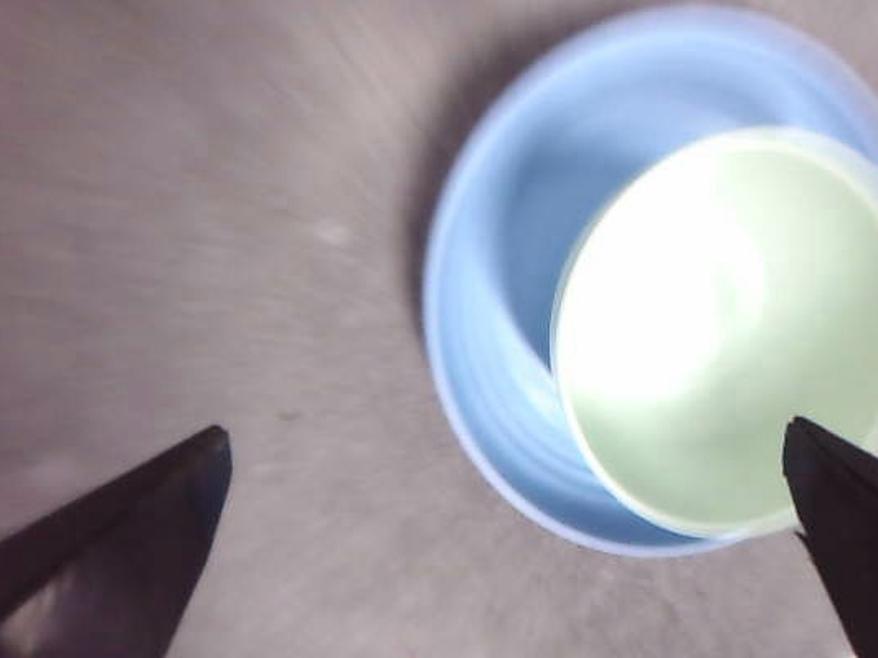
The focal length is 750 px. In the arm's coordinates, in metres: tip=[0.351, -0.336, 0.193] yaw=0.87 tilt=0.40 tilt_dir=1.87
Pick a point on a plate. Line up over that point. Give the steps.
Plate: at (515, 246)
Spot straight below the gripper: (426, 338)
Gap right in the picture ≈ 0.035 m
Gap up in the picture ≈ 0.032 m
Picture right, in the arm's axes = (cos(yaw), sin(yaw)) = (cos(0.87), sin(0.87)) = (0.645, 0.764)
Picture up, in the arm's axes = (-sin(yaw), cos(yaw)) = (-0.764, 0.645)
Move = gap right × picture right + gap up × picture up = 0.035 × (0.645, 0.764) + 0.032 × (-0.764, 0.645) = (-0.002, 0.047) m
Target = tip + move = (0.351, -0.336) + (-0.002, 0.047) = (0.349, -0.289) m
Distance to move = √((-0.002)² + 0.047²) = 0.047 m
Already lined up (within 0.02 m)? 0.047 ≥ 0.02, so no
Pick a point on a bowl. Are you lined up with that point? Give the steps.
Bowl: at (740, 329)
Spot straight below the gripper: (426, 338)
Gap right in the picture ≈ 0.129 m
Gap up in the picture ≈ -0.002 m
Picture right, in the arm's axes = (cos(yaw), sin(yaw)) = (cos(0.87), sin(0.87)) = (0.645, 0.764)
Picture up, in the arm's axes = (-sin(yaw), cos(yaw)) = (-0.764, 0.645)
Move = gap right × picture right + gap up × picture up = 0.129 × (0.645, 0.764) + (-0.002) × (-0.764, 0.645) = (0.085, 0.097) m
Target = tip + move = (0.351, -0.336) + (0.085, 0.097) = (0.436, -0.239) m
Distance to move = √(0.085² + 0.097²) = 0.129 m
Lined up (within 0.02 m)? 0.129 ≥ 0.02, so no
